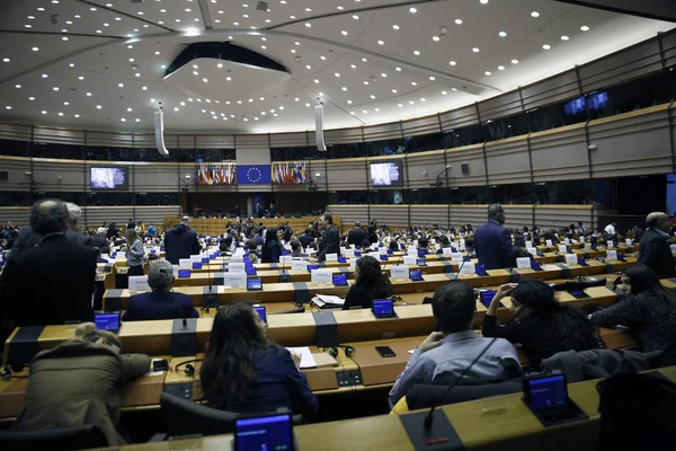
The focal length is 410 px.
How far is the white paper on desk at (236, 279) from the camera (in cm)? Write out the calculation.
Endpoints: (223, 279), (246, 279)
True span ≈ 28.0 cm
Apparent span = 246 - 223 = 23 px
Depth = focal length × true span / apparent span = 410 × 28.0 / 23 = 499.1 cm
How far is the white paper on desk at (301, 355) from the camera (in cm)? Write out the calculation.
Endpoints: (285, 347), (316, 366)
True span ≈ 24.9 cm
Apparent span = √((316 - 285)² + (366 - 347)²) = 36 px
Depth = focal length × true span / apparent span = 410 × 24.9 / 36 = 283.6 cm
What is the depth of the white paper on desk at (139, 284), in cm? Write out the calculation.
Endpoints: (127, 287), (150, 287)
True span ≈ 24.6 cm
Apparent span = 150 - 127 = 23 px
Depth = focal length × true span / apparent span = 410 × 24.6 / 23 = 438.5 cm
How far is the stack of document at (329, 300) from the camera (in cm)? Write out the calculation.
Endpoints: (310, 300), (344, 303)
True span ≈ 38.7 cm
Apparent span = √((344 - 310)² + (303 - 300)²) = 34 px
Depth = focal length × true span / apparent span = 410 × 38.7 / 34 = 466.7 cm
